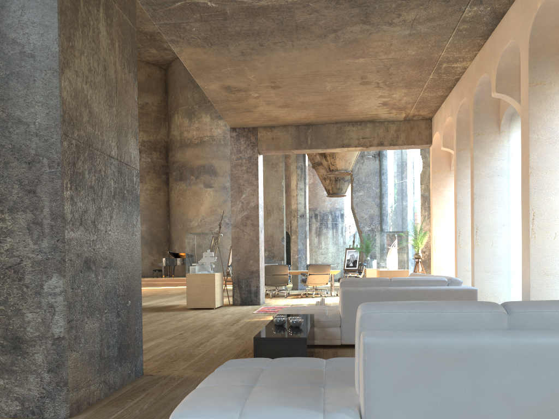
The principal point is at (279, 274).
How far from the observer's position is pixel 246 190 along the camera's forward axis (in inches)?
409

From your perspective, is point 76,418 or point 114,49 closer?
point 76,418

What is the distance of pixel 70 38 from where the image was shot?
2.82 m

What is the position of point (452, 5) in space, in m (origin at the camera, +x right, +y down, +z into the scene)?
(2.01, -3.12, 5.57)

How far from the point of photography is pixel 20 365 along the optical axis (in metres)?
2.78

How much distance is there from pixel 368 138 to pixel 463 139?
242cm

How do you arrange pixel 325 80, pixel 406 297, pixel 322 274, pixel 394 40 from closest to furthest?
pixel 406 297 → pixel 394 40 → pixel 325 80 → pixel 322 274

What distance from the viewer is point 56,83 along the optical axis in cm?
272

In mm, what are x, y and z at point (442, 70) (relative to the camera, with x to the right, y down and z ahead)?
(2531, -3164, 7428)

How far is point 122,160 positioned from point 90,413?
1.79 m

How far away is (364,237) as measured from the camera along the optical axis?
52.0ft

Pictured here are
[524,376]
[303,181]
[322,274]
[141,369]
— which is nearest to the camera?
[524,376]

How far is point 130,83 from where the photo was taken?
145 inches

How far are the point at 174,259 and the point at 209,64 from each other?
53.9 feet

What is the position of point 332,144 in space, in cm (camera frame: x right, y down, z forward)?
(113, -276, 1017)

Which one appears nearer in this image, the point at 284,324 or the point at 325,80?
the point at 284,324

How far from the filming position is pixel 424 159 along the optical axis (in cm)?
1421

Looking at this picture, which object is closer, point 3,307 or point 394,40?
point 3,307

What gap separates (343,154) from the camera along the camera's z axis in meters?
14.3

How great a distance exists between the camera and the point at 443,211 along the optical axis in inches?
394

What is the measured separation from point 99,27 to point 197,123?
72.1 ft

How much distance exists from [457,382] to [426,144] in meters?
9.25

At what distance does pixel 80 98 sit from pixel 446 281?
3.71 meters
